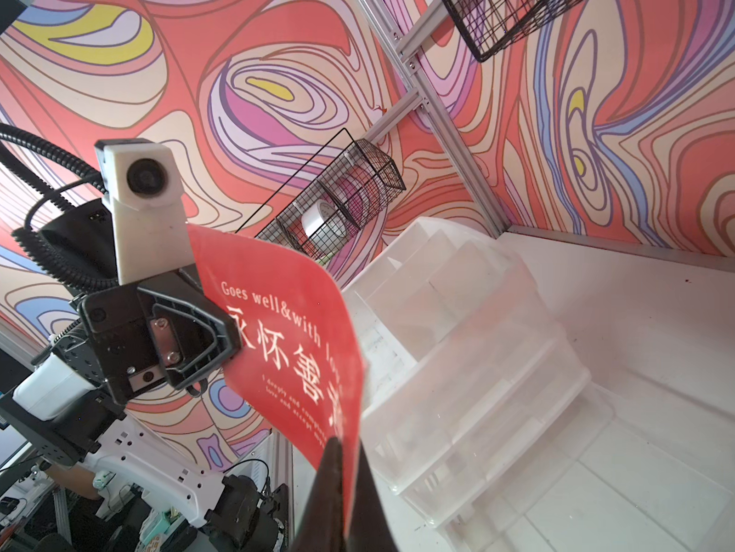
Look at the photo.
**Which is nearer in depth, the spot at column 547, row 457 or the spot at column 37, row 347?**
The spot at column 547, row 457

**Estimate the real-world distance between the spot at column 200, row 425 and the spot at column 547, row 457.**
31 inches

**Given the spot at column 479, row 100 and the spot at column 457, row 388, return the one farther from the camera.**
The spot at column 479, row 100

